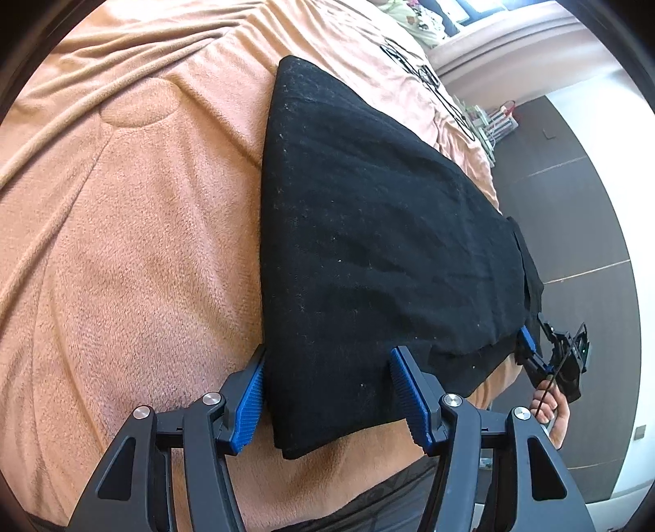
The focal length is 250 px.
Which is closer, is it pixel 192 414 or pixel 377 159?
pixel 192 414

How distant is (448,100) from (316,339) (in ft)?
2.47

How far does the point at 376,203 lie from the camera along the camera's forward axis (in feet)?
0.55

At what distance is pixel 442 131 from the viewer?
0.35 metres

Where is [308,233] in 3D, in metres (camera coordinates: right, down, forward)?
(-0.009, -0.025, 0.127)

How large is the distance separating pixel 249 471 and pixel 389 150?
0.845 ft

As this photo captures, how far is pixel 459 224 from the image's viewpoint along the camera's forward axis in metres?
0.26

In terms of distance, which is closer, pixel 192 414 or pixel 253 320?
pixel 192 414

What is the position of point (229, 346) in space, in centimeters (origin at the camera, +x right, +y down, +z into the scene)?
(-4.6, 3.0, 11.3)

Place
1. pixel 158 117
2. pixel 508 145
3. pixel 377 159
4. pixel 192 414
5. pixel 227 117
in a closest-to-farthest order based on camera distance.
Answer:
pixel 192 414 < pixel 158 117 < pixel 227 117 < pixel 377 159 < pixel 508 145

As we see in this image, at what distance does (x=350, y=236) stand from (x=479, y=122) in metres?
1.63

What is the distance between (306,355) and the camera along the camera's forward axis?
10.7 cm

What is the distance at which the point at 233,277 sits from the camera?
0.12 meters

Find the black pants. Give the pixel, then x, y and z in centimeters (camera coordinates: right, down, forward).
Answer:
[368, 228], at (2.6, -3.4, 15.4)

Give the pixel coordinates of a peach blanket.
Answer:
(135, 245)

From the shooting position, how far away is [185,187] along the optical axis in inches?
4.52

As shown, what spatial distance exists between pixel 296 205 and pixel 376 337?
82 mm

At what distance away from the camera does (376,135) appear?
19.4cm

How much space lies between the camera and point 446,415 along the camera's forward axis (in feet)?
0.23
